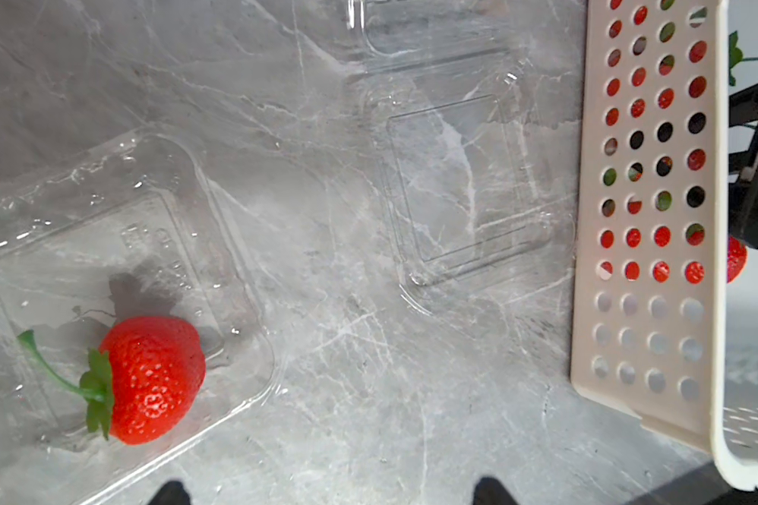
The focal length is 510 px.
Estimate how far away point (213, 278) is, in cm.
21.5
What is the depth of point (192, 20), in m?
0.220
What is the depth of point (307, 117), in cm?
23.3
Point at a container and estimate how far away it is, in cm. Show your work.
Location: (94, 243)
Edge pixels: (17, 180), (147, 470)
Size in pixels = √((147 − 17)² + (470 − 180)²) = 318 px
True size ≈ 11.7 cm
Depth = focal length × true size ÷ size in pixels = 510 × 11.7 ÷ 318 = 18.8 cm
